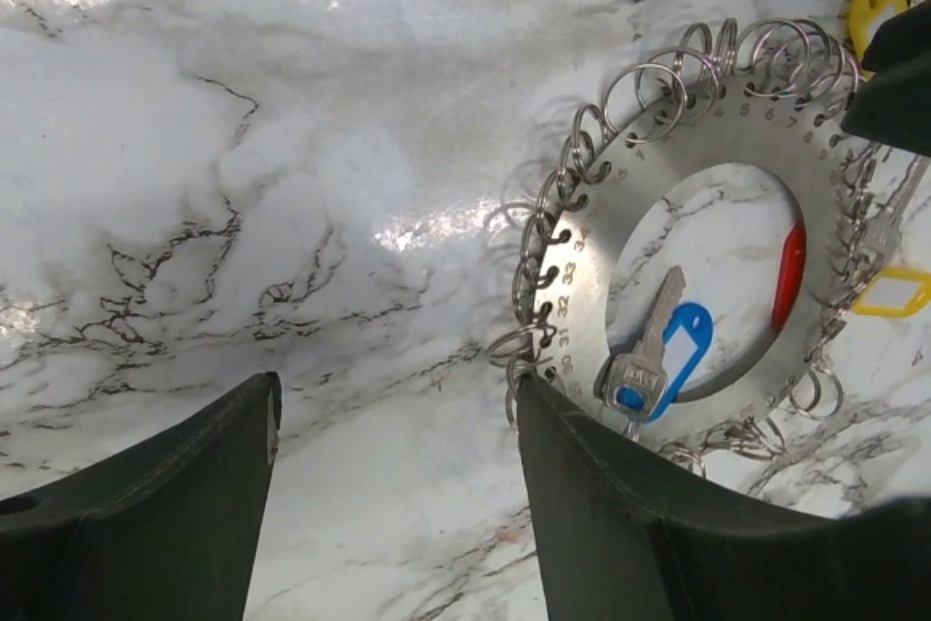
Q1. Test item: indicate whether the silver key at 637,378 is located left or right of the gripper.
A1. right

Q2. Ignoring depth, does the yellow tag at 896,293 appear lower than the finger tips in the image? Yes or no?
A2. no

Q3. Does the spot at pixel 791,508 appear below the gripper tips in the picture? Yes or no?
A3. yes

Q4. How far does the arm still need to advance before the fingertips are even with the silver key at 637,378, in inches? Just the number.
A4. 1.5

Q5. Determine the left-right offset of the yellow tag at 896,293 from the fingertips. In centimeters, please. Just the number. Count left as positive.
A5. -21.0

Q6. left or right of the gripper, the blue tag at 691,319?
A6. right

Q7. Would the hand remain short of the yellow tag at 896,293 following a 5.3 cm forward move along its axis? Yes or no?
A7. yes

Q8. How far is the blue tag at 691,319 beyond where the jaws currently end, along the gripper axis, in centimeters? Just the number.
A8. 5.9

